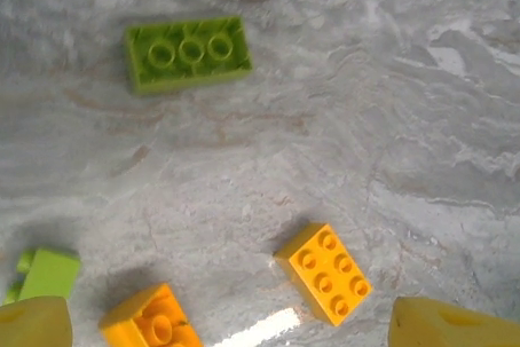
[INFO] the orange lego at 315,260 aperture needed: 3.4 centimeters
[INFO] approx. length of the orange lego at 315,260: 5.0 centimeters
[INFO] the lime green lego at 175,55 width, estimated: 3.3 centimeters
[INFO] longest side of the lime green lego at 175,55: 6.3 centimeters
